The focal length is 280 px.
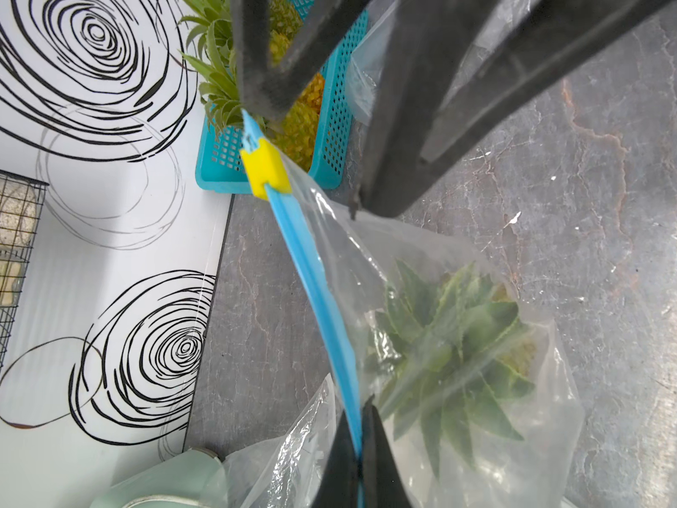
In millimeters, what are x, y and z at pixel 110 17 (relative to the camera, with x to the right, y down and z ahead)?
(-334, -326, 447)

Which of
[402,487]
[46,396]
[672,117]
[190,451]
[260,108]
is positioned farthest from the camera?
[190,451]

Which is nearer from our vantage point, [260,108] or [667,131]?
[260,108]

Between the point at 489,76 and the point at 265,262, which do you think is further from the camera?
the point at 265,262

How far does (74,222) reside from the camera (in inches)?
17.66

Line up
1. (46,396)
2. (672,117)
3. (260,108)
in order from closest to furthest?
(260,108) → (672,117) → (46,396)

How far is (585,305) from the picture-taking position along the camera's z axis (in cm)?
27.4

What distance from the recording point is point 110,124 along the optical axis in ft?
1.525

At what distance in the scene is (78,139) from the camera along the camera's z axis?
17.27 inches

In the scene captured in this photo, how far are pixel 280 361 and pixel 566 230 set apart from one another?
44.0 centimetres

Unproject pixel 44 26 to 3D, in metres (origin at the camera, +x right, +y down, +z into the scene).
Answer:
(-0.377, -0.275, 0.398)

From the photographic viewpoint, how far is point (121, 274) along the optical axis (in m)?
0.505

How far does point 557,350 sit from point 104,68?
698 mm

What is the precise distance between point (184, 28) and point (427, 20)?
0.658m

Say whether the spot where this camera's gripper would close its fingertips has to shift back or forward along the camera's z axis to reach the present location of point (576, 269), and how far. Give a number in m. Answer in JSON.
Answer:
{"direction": "forward", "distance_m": 0.187}

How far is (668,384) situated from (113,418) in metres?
0.764

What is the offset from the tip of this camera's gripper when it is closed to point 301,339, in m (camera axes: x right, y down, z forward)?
(-0.065, 0.079, 0.372)

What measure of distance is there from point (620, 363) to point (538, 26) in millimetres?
336

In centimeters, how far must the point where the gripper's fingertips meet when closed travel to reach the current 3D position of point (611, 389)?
31.3

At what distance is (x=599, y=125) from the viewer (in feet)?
0.937

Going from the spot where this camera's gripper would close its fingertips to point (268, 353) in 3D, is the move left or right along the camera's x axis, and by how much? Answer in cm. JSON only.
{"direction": "left", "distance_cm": 12.7}

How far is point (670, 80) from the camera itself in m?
0.259

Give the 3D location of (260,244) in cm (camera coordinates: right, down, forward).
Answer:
(-14.5, -1.5, 54.7)

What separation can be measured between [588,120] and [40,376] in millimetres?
778

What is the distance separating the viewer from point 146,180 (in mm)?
514

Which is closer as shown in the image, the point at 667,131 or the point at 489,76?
the point at 489,76

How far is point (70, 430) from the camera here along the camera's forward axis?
0.475 metres
